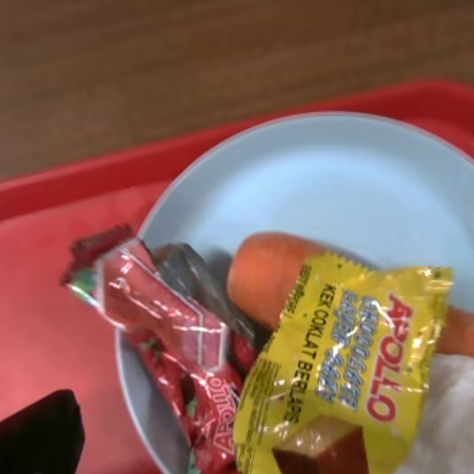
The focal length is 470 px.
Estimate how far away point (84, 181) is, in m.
0.223
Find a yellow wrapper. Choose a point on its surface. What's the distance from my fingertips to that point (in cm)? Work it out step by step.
Where the fingertips would meet: pixel (293, 415), depth ≈ 9.5 cm
Yellow wrapper: pixel (336, 379), depth ≈ 13.9 cm
Ahead = object depth − fingertip depth = 13.9 − 9.5 = 4.4 cm
Right of the fingertips ≈ 1.2 cm
Down from the fingertips ≈ 0.5 cm
Distance = √(ahead² + right² + down²) = √(4.4² + 1.2² + 0.5²) = 4.6 cm
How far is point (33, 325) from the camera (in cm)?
21.4
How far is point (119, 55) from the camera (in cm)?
25.4
